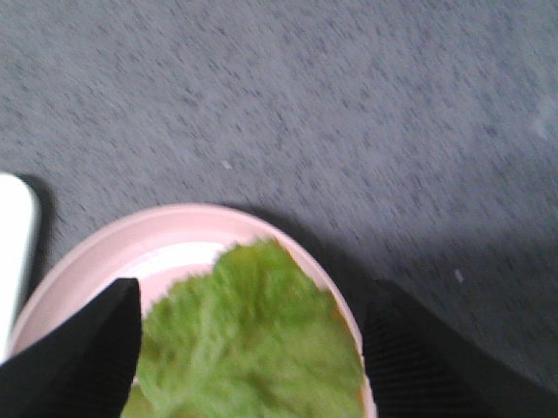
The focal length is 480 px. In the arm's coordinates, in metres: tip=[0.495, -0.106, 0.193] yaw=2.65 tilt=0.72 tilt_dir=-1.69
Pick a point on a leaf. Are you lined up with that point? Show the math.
Leaf: pixel (249, 358)
Where the gripper would land, going straight down: (323, 327)
Gap right in the image ≈ -0.035 m
Gap up in the image ≈ -0.014 m
Image right, in the arm's axes = (cos(yaw), sin(yaw)) = (cos(2.65), sin(2.65)) = (-0.882, 0.472)
Image up, in the arm's axes = (-sin(yaw), cos(yaw)) = (-0.472, -0.882)
Move = gap right × image right + gap up × image up = -0.035 × (-0.882, 0.472) + (-0.014) × (-0.472, -0.882) = (0.037, -0.004) m
Goal = tip + move = (0.495, -0.106) + (0.037, -0.004) = (0.532, -0.110) m
Length of the move = √(0.037² + (-0.004)²) = 0.037 m
Lined up (within 0.02 m)? 0.037 ≥ 0.02, so no
